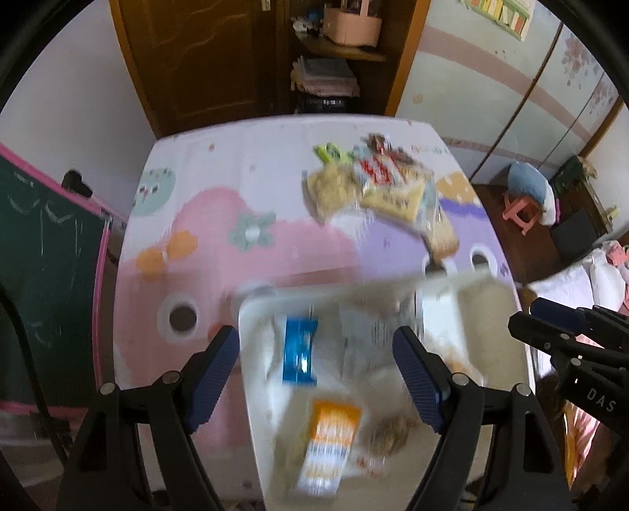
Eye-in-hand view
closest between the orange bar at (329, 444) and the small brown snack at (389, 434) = orange bar
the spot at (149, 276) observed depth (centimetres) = 29.4
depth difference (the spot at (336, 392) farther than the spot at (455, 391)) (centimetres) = 18.6
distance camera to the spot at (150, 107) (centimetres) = 98.3
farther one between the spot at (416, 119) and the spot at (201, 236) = spot at (416, 119)
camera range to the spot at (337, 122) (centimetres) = 44.1
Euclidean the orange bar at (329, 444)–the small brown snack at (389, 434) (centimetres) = 7.7
